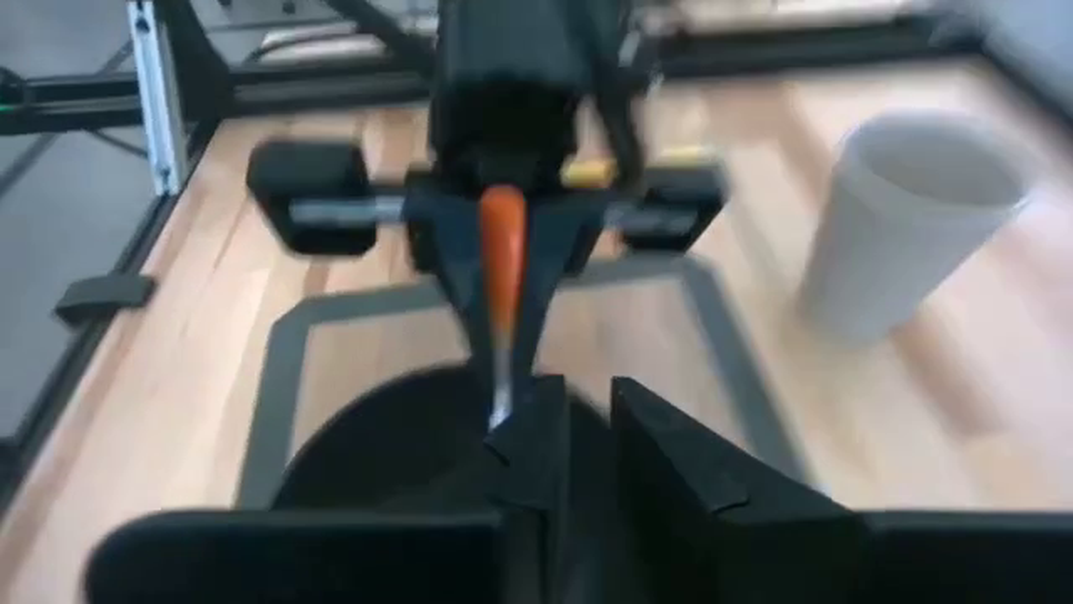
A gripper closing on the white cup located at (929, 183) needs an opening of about 7.4cm.
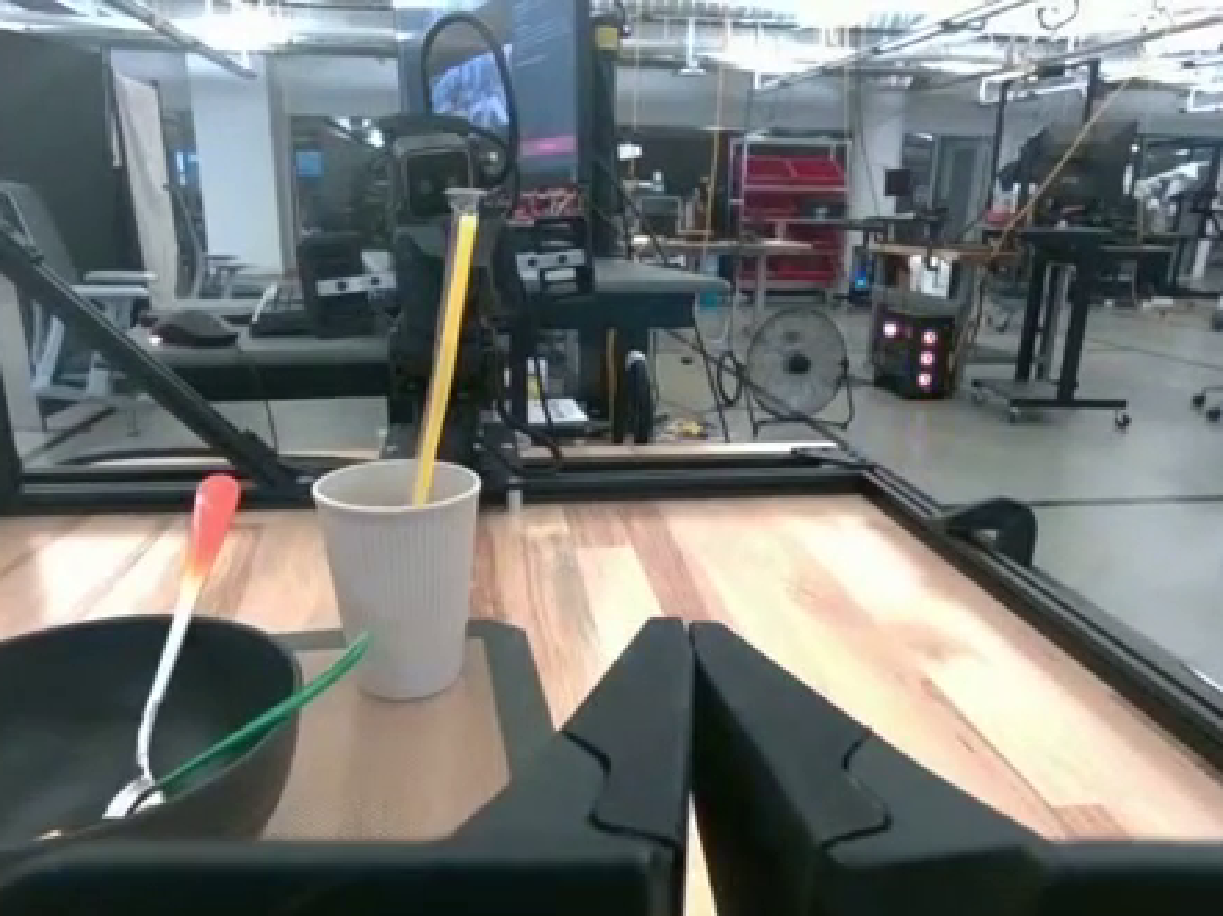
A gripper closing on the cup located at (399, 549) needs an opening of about 6.6cm.
